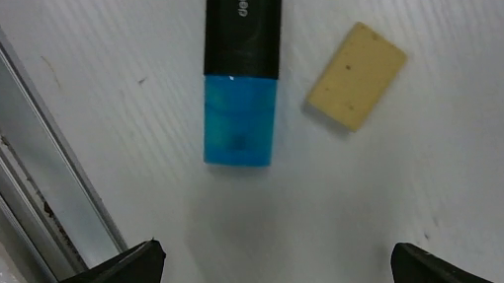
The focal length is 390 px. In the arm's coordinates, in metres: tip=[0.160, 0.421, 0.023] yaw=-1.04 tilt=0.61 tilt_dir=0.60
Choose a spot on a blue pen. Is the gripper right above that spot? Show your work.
Blue pen: at (243, 16)
Where the gripper would land: (276, 235)
Offset right in the image: about -0.009 m
Offset up in the image: about 0.083 m
Image right, in the arm's axes = (cos(yaw), sin(yaw)) = (cos(-1.04), sin(-1.04)) = (0.506, -0.862)
Image up, in the arm's axes = (-sin(yaw), cos(yaw)) = (0.862, 0.506)
Move = offset right * image right + offset up * image up = -0.009 * (0.506, -0.862) + 0.083 * (0.862, 0.506) = (0.067, 0.050) m
Goal = tip + move = (0.160, 0.421) + (0.067, 0.050) = (0.227, 0.471) m
Length of the move = sqrt(0.067^2 + 0.050^2) = 0.084 m
Lined up (within 0.02 m)? 0.084 >= 0.02, so no
